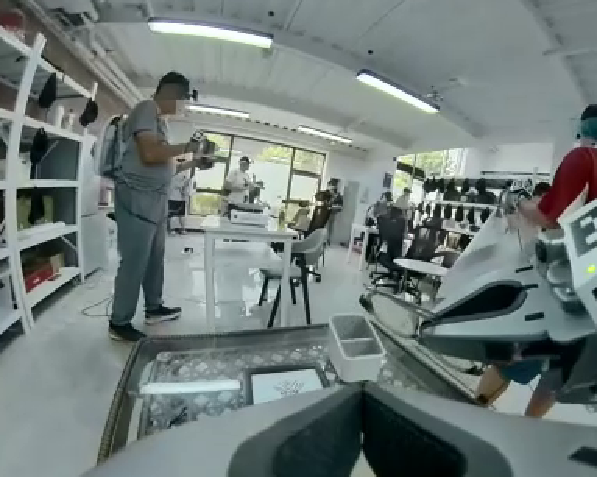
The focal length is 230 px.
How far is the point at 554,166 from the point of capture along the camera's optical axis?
1859 millimetres

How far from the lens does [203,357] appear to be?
1.475 ft

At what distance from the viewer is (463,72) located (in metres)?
1.970

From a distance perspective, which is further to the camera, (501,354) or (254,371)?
(254,371)

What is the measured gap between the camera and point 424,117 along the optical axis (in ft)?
10.863

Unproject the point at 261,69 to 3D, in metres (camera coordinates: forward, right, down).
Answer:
(3.130, -0.628, -2.445)

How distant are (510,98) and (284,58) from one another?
9.564ft

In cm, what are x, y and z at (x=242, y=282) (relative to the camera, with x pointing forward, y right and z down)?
(280.0, -67.8, 51.9)

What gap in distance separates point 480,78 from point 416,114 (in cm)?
141.4

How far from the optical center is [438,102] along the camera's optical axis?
277.5 centimetres

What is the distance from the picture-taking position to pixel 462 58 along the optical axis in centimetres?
177.6

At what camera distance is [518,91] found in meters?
1.764

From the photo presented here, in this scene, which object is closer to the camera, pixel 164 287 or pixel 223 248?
pixel 223 248

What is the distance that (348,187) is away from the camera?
490.7 cm

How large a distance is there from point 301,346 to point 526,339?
0.487 m

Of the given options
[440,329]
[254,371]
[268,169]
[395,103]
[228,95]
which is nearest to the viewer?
[440,329]

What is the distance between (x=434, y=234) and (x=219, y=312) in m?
2.839

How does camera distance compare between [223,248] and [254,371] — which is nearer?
[254,371]

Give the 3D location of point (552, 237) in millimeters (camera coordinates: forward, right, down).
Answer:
(102, 170, -6)

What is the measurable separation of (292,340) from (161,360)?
0.289 m

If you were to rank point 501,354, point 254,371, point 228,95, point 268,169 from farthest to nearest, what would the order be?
point 268,169 > point 228,95 > point 254,371 > point 501,354

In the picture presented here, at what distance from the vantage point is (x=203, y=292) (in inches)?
95.19

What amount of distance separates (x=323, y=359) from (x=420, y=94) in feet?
11.802
